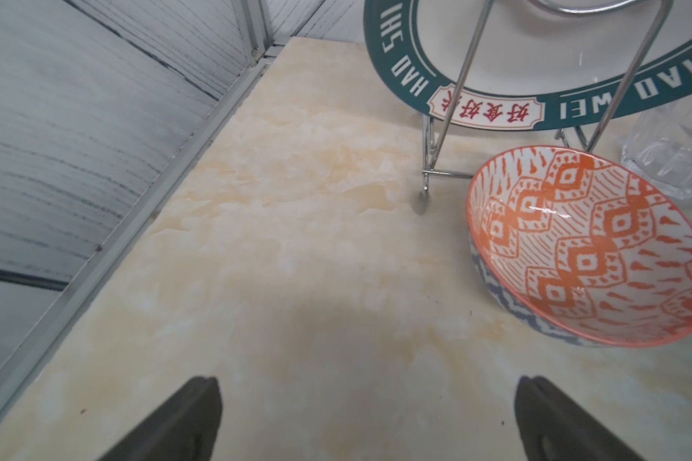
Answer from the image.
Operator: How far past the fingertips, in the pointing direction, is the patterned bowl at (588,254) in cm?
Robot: About 10.6 centimetres
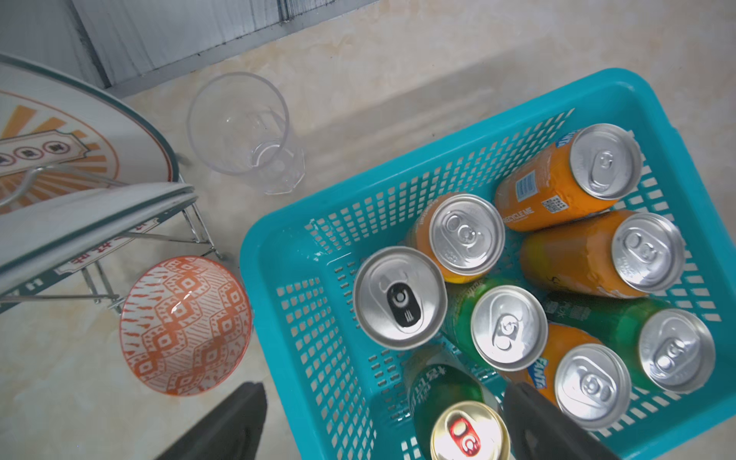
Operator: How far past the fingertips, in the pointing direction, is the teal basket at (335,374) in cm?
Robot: About 9.7 centimetres
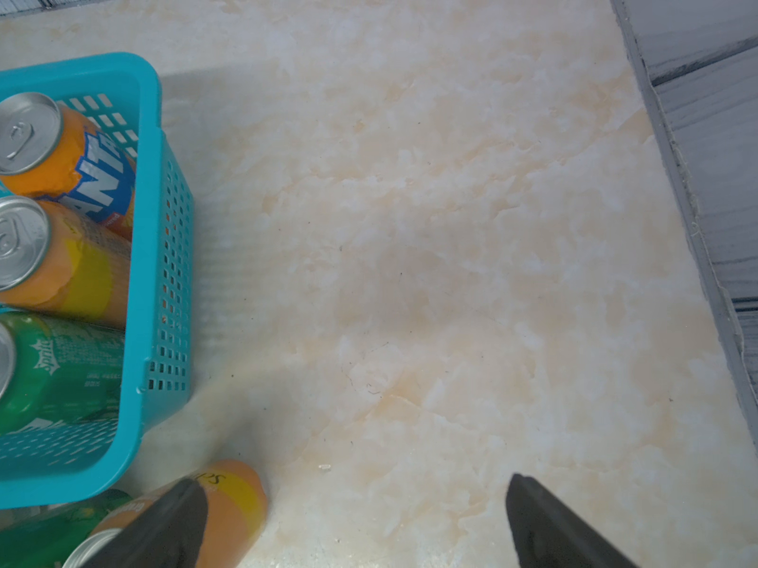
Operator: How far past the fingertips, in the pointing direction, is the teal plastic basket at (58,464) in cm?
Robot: About 5.7 centimetres
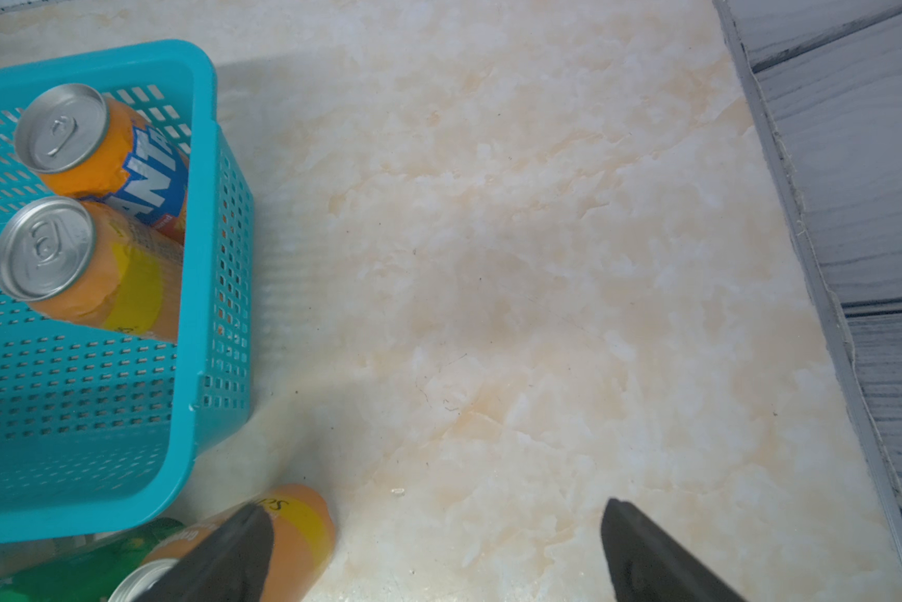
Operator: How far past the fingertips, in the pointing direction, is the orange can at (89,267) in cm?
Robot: About 10.4 centimetres
